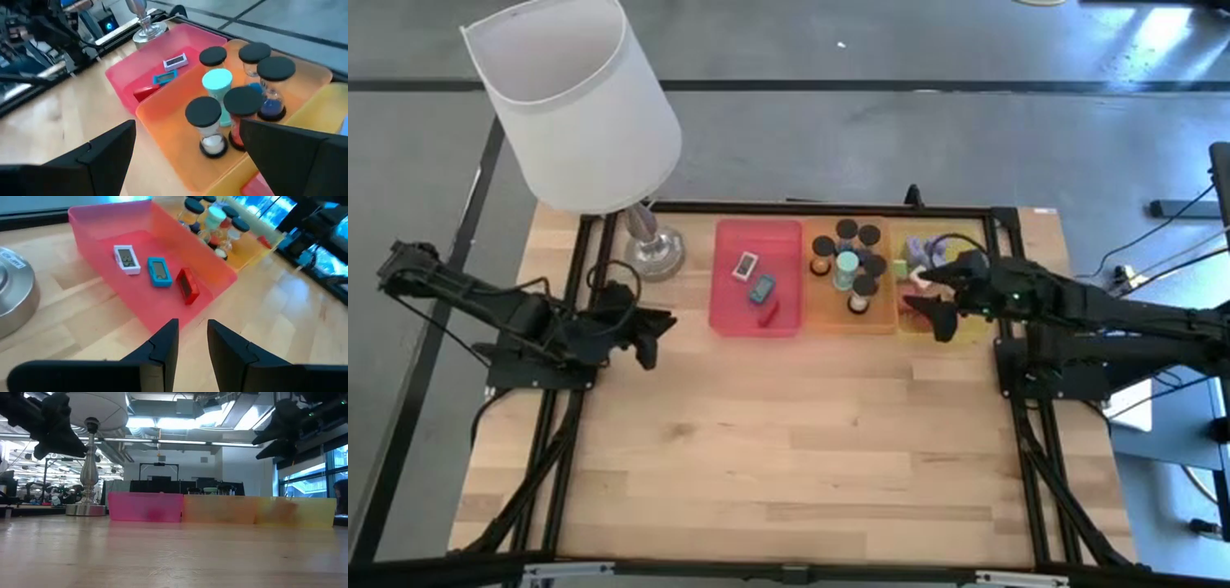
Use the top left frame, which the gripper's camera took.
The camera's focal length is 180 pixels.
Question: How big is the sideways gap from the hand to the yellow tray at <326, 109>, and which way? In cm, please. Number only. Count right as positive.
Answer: 21.0

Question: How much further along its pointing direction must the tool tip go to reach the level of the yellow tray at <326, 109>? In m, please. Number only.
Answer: 0.135

